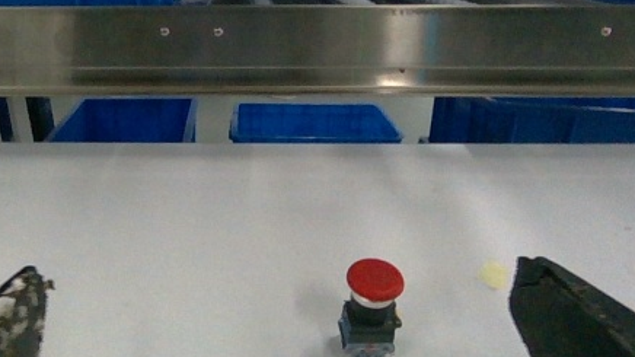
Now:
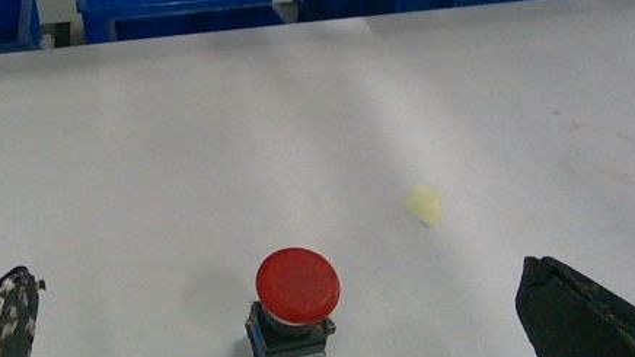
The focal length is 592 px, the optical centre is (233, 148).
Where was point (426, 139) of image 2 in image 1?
[503, 232]
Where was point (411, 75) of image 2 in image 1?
[498, 187]
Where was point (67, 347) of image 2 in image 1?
[212, 321]
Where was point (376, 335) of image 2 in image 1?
[438, 351]
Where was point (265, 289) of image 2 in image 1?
[352, 277]
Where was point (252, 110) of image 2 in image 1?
[363, 197]
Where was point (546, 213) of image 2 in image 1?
hidden
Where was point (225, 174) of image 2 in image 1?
[336, 235]
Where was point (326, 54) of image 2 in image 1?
[429, 167]
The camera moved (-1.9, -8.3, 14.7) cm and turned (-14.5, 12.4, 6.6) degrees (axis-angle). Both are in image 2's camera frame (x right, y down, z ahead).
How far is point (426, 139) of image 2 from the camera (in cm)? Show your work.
In image 1: (503, 232)
Lens distortion: small
Without the rotation = (503, 232) rotated by (14.5, -12.4, -6.6) degrees = (359, 58)
Parallax in y = 58 − 139 = -81 px
Pixels from centre = 58 − 148 = -90 px
Depth = (focal length × move down − pixels from centre × move ahead) ÷ parallax = (592 × (-8.3) − (-90) × 14.7) ÷ (-81) = (-4913.6 − (-1323)) ÷ (-81) = -3590.6 ÷ (-81) = 44.3 cm
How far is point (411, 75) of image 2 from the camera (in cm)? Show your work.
In image 1: (498, 187)
Lens distortion: small
Without the rotation = (498, 187) rotated by (14.5, -12.4, -6.6) degrees = (353, 16)
Parallax in y = 16 − 75 = -59 px
Pixels from centre = 16 − 148 = -132 px
Depth = (focal length × move down − pixels from centre × move ahead) ÷ parallax = (592 × (-8.3) − (-132) × 14.7) ÷ (-59) = (-4913.6 − (-1940.4)) ÷ (-59) = -2973.2 ÷ (-59) = 50.4 cm
